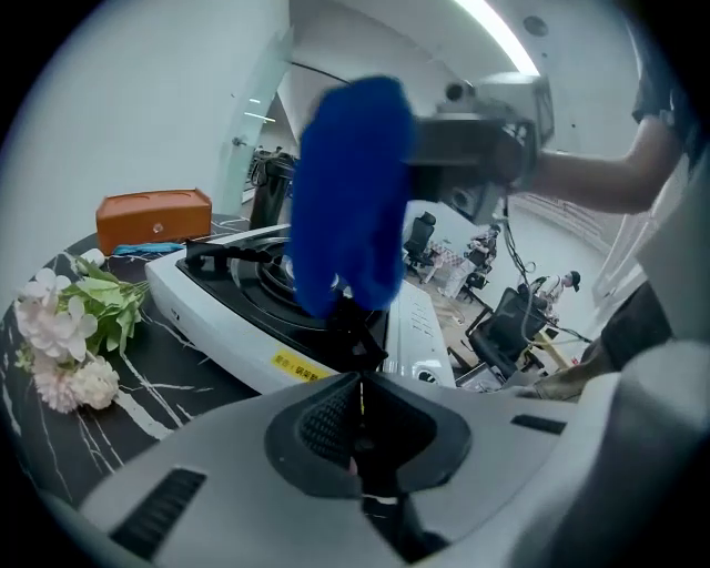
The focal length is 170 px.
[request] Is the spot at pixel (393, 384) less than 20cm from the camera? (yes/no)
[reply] yes
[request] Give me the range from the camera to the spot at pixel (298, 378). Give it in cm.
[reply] 10cm
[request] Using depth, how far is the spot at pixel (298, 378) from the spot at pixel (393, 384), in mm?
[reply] 62mm
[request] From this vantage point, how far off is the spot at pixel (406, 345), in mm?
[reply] 164mm
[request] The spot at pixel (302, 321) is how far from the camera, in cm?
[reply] 14cm
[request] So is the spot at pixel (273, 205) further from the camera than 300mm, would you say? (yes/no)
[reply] yes
